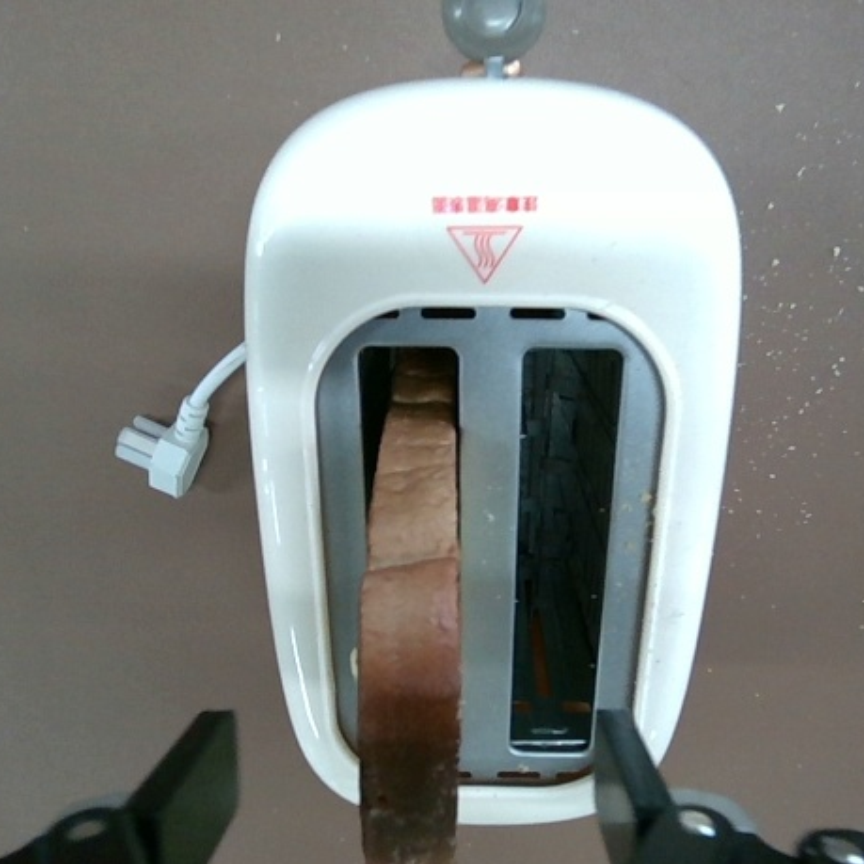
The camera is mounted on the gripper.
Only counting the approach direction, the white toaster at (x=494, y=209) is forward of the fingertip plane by one centimetre.
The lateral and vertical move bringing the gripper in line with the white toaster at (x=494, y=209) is two centimetres right and twelve centimetres up.
